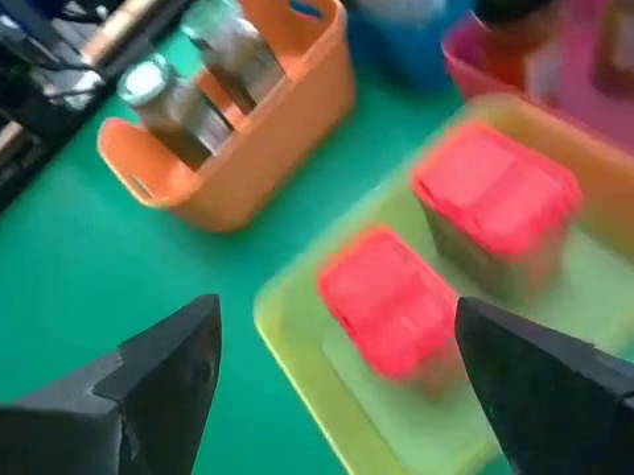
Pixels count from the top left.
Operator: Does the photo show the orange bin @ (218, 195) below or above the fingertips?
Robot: Above
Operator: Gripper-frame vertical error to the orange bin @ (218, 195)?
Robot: Down by 0.024 metres
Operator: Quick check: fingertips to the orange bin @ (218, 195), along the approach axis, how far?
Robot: 0.207 metres
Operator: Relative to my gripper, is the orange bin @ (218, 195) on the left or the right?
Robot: Left
